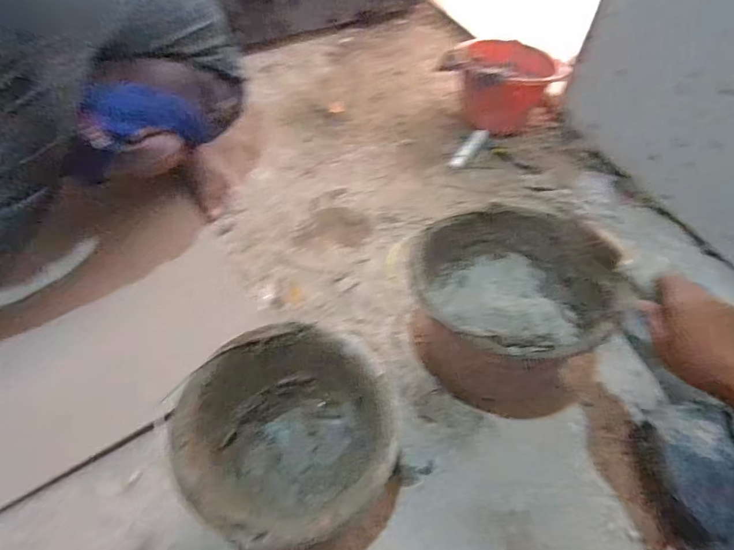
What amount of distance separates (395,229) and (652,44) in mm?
618

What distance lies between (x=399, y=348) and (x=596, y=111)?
73.8cm

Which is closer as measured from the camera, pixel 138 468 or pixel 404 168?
pixel 138 468

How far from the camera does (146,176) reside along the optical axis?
0.886 metres

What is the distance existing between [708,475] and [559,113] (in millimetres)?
822

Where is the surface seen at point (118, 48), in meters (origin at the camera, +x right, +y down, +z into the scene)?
(-0.340, -0.311, 0.608)

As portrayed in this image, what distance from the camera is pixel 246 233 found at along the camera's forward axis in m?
0.900

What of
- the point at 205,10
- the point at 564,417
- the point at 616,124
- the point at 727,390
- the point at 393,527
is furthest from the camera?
the point at 616,124

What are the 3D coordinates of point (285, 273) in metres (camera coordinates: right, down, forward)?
(-0.155, -0.003, 0.845)

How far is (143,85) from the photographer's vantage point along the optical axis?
65.9cm

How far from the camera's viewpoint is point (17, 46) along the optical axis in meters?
0.511

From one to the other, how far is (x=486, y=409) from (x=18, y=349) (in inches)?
31.36

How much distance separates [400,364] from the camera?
72.1 cm

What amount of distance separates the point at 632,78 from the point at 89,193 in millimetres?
1116

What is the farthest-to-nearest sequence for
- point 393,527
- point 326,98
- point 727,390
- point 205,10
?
point 326,98
point 205,10
point 393,527
point 727,390

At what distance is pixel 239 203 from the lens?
94.4 centimetres

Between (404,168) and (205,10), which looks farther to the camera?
(404,168)

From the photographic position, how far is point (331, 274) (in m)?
0.846

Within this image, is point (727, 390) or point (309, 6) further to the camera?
point (309, 6)

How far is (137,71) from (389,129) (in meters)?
0.635

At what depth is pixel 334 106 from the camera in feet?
3.960

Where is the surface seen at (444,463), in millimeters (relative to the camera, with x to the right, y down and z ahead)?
(112, 271, 640)

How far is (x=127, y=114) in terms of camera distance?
25.05 inches
